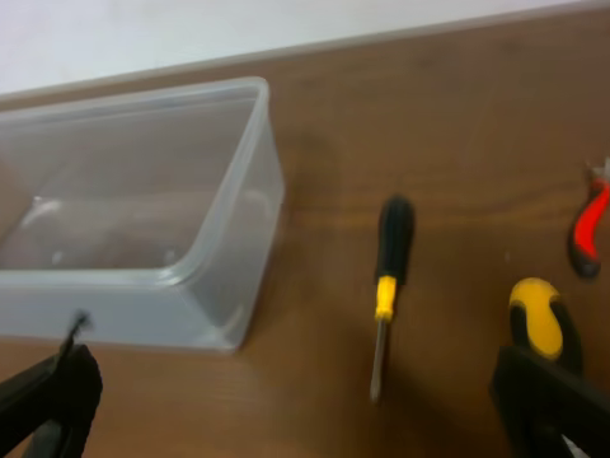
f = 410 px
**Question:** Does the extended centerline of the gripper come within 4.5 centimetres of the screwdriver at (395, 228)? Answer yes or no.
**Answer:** No.

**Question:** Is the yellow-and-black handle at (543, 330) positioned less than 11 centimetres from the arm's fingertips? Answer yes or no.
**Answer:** No.

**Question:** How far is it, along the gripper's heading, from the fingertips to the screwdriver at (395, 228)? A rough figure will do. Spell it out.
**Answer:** Twenty centimetres.

